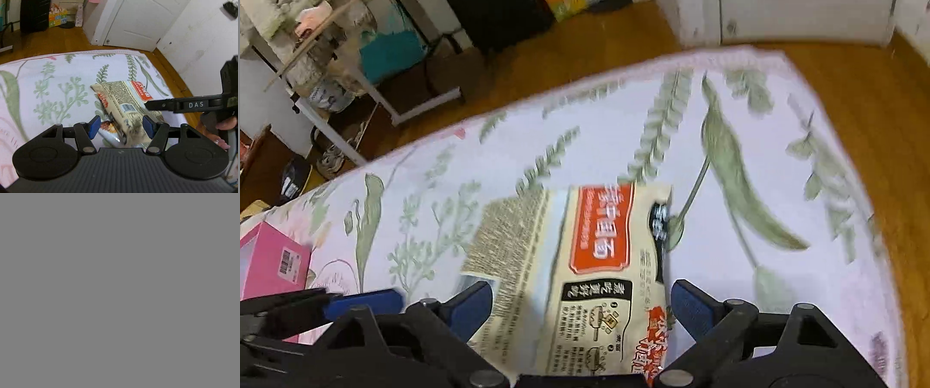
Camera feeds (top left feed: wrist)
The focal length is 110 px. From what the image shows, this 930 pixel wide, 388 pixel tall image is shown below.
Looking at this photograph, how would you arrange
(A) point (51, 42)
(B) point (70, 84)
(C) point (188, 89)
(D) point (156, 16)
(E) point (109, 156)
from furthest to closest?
(C) point (188, 89) > (D) point (156, 16) > (A) point (51, 42) > (B) point (70, 84) > (E) point (109, 156)

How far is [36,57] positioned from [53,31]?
1.125 metres

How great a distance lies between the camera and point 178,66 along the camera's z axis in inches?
53.53

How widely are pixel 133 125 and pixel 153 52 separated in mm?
1708

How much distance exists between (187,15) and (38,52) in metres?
1.822

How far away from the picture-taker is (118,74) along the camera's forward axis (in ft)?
1.082

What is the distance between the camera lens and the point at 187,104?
132mm

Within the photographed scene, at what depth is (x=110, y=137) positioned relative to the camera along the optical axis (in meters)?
0.193

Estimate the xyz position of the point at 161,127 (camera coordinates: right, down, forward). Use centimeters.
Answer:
(3.8, 3.3, 9.4)

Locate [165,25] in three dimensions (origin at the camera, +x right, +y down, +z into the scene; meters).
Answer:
(0.624, -0.915, 1.232)

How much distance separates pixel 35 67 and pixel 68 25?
1326mm

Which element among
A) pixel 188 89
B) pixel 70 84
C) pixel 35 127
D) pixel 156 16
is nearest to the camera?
pixel 35 127

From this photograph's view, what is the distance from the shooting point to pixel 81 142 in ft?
0.227

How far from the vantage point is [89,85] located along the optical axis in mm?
264

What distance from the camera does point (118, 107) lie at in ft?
0.636

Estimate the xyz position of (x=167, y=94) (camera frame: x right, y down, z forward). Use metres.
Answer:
(0.166, 0.008, 0.369)

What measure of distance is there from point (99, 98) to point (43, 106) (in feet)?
0.421

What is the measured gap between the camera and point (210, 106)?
11.0 centimetres

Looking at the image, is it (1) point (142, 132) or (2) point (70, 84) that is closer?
(1) point (142, 132)

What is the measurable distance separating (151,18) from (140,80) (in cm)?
115.2

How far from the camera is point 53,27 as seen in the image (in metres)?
1.064

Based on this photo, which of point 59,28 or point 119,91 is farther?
point 59,28

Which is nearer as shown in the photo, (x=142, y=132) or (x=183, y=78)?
(x=142, y=132)
